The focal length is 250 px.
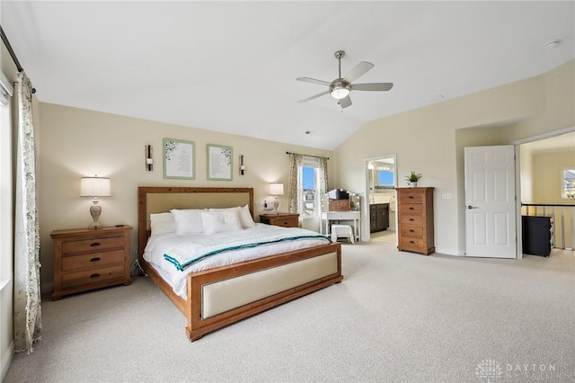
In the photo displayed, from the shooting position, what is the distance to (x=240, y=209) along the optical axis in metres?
4.64

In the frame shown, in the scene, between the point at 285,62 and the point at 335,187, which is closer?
the point at 285,62

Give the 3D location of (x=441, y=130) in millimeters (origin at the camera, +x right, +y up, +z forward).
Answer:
(3102, 1221, 4961)

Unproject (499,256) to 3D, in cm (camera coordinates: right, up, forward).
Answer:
(395, -122, 461)

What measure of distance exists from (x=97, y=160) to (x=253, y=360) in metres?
3.61

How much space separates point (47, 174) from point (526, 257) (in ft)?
26.0

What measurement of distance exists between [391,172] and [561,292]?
6306 mm

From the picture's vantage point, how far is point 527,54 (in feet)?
11.0

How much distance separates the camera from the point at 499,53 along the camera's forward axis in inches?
132

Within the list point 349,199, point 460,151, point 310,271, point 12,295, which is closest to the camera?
point 12,295

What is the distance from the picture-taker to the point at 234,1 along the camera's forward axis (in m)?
2.10

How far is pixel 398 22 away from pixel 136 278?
16.0ft

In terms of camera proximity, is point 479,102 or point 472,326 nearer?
point 472,326

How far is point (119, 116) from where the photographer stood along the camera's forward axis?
3.88m

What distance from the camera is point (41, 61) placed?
8.31 feet

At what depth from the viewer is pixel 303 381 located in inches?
65.8

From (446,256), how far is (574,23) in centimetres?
375

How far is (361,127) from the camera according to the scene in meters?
6.40

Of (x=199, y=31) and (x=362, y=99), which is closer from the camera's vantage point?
(x=199, y=31)

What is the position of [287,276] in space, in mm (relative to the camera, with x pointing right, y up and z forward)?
(5, -989, 2871)

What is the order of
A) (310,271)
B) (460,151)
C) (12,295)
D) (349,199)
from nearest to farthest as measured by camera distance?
(12,295), (310,271), (460,151), (349,199)

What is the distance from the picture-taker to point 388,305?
276 cm

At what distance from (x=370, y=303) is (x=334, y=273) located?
689 mm
